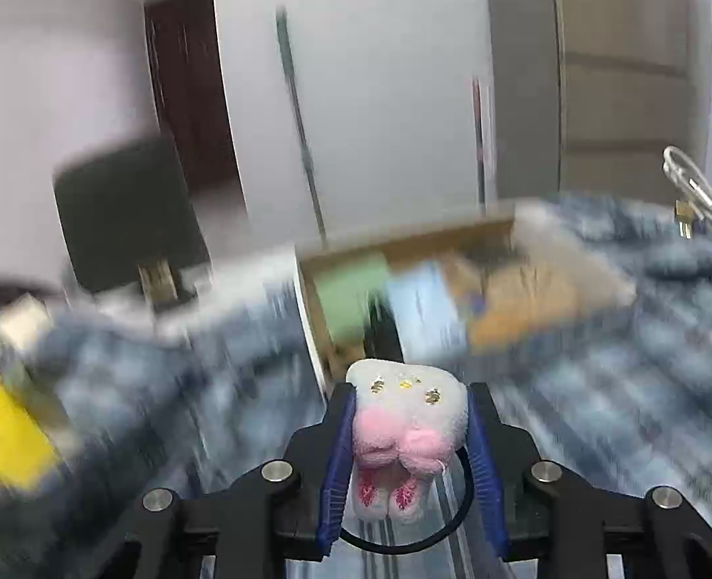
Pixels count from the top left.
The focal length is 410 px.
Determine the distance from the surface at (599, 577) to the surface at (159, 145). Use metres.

roughly 1.083 metres

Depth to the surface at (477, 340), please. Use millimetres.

roughly 263 millimetres

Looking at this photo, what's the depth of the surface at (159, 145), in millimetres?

roughly 894 millimetres

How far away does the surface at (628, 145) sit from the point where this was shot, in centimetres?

roughly 94.2 centimetres

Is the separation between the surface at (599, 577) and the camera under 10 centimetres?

yes

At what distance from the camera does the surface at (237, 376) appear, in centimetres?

roughly 26.3 centimetres

